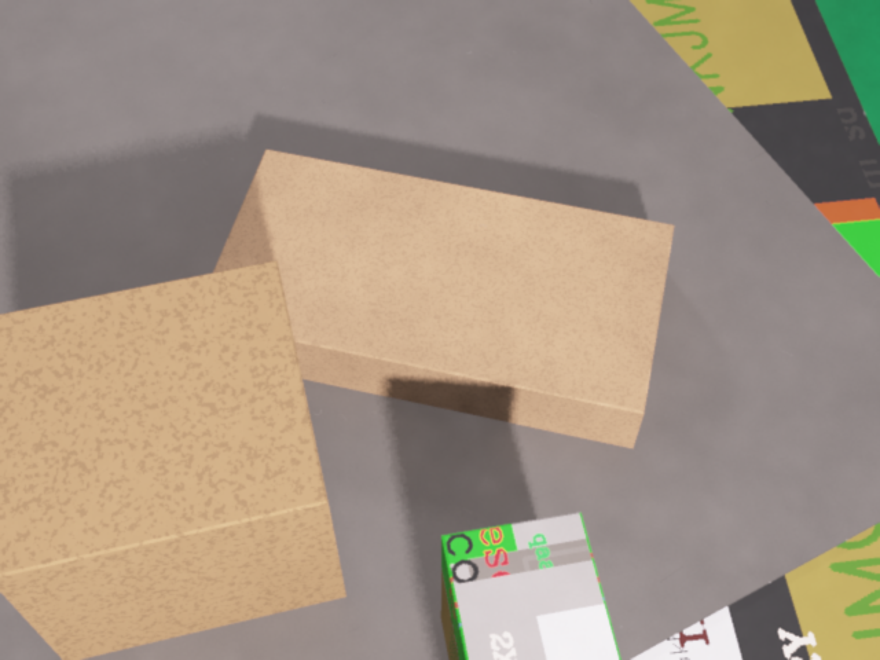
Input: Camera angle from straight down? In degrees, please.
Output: 33 deg.
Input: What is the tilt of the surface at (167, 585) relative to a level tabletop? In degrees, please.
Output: 90 deg.
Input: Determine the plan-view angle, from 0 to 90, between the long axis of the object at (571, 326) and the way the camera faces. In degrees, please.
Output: 77 deg.
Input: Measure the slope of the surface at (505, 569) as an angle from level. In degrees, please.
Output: 0 deg.
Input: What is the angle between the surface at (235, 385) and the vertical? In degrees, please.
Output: 90 deg.
